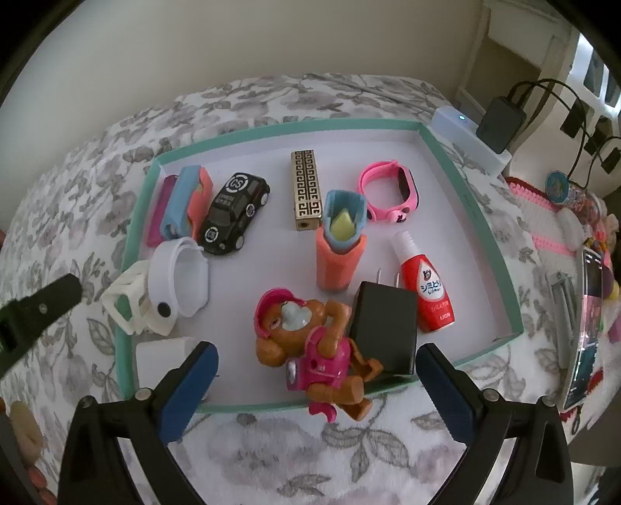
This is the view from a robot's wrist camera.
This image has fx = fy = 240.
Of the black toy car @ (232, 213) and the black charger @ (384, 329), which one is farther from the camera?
the black toy car

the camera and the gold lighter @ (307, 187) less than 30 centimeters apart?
yes

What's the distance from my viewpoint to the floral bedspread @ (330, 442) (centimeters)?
approx. 12.9 centimeters

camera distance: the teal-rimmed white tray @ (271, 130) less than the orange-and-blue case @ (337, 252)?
no

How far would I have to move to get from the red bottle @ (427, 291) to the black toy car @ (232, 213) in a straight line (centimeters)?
approx. 14.5 centimeters

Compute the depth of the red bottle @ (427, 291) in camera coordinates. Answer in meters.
approx. 0.144 meters

